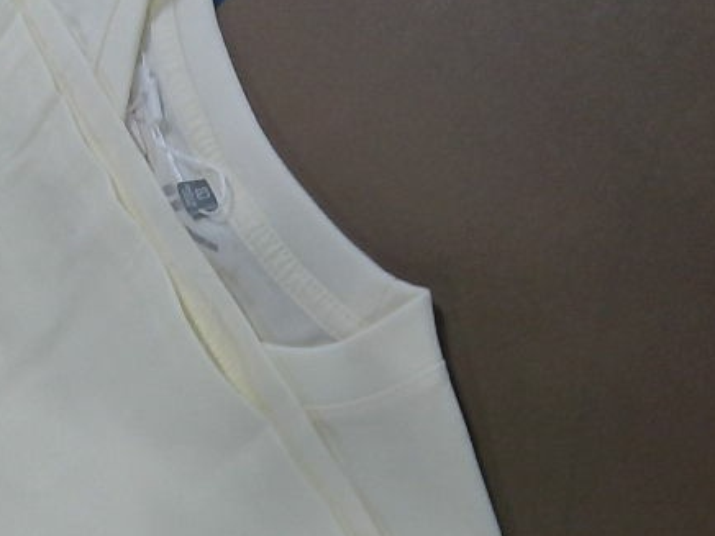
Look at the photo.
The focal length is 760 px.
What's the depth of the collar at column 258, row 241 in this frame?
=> 26.4 centimetres
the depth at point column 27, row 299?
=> 30.7 centimetres
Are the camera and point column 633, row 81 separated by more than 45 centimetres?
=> no
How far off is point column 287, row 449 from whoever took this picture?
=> 24.9 centimetres
